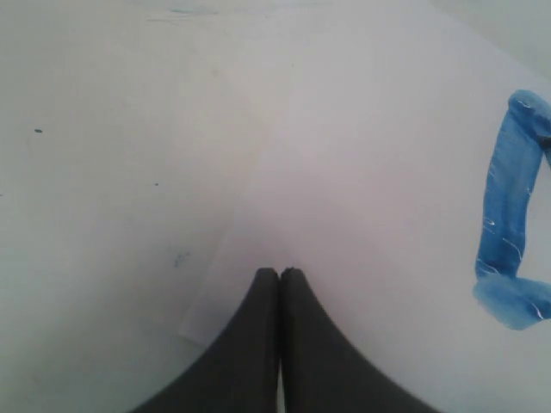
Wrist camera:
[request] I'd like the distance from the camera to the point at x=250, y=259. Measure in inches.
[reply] 5.4
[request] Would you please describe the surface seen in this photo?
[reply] It is a pale, whitish surface with a few small dark marks on it.
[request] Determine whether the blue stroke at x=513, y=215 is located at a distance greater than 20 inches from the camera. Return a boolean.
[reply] false
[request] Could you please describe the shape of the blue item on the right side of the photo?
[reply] It is a long, narrow strip that bends at its lower end, a bit like a letter L.
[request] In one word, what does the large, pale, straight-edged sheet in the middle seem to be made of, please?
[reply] Paper
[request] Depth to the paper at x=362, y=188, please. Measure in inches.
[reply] 6.5
